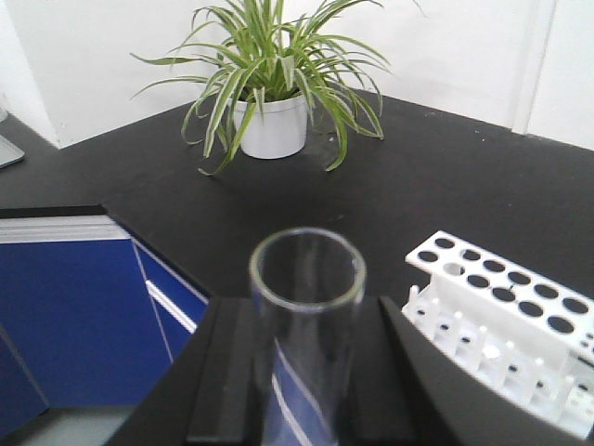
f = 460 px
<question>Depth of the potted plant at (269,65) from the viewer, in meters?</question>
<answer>Its depth is about 0.81 m.</answer>
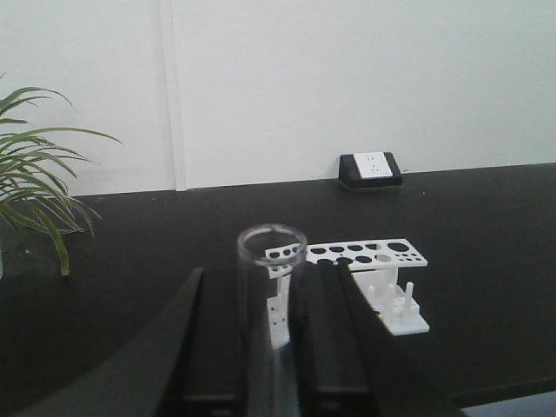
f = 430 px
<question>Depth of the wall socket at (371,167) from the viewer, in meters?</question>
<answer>Its depth is about 1.13 m.</answer>
